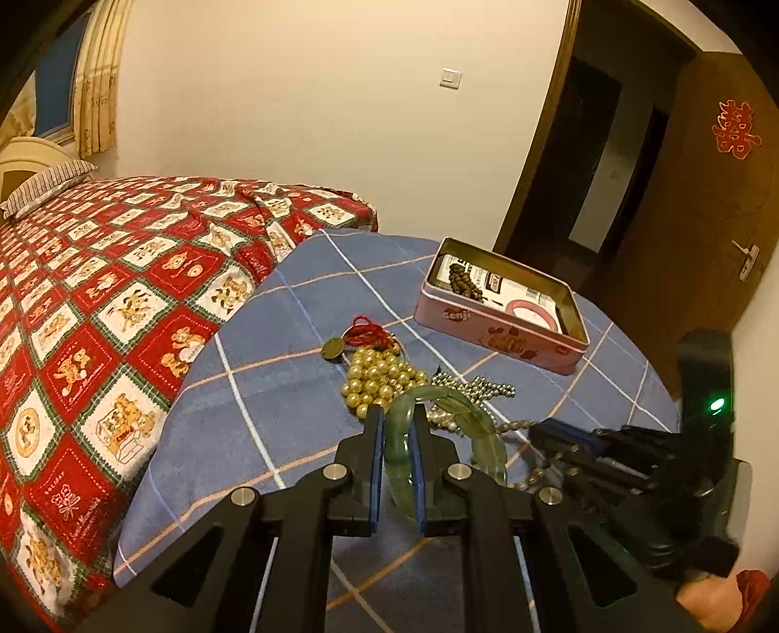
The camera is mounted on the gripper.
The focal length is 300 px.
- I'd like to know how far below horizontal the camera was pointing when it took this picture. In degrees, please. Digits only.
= 37
